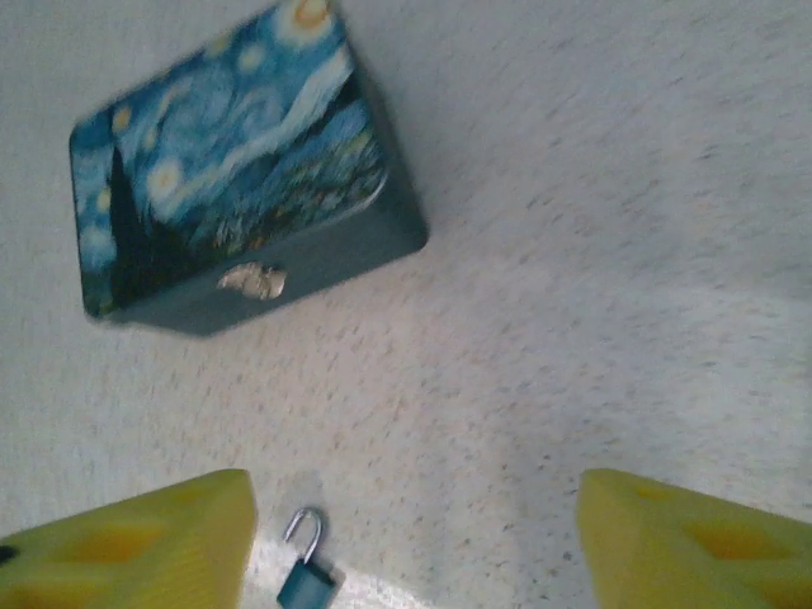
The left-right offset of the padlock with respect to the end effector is 5.3 cm left.
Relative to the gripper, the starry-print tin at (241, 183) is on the left.
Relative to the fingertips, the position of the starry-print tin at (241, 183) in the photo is higher.
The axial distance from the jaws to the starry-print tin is 17.0 cm.
